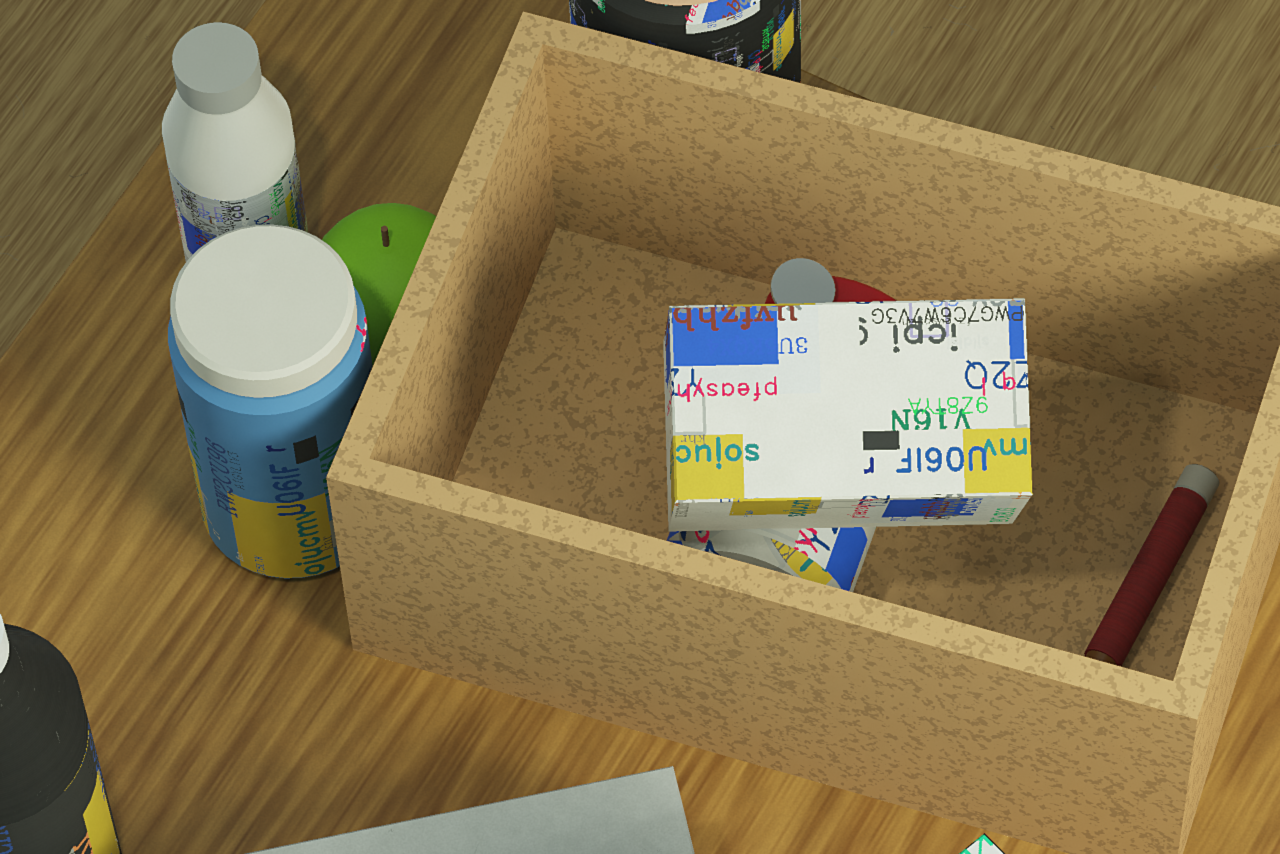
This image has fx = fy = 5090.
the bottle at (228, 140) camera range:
1.78 m
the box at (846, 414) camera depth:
1.68 m
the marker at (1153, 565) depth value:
1.79 m
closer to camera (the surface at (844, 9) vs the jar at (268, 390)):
the jar at (268, 390)
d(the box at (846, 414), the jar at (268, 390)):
0.19 m
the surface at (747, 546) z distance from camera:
1.74 m
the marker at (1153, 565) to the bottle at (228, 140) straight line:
0.36 m
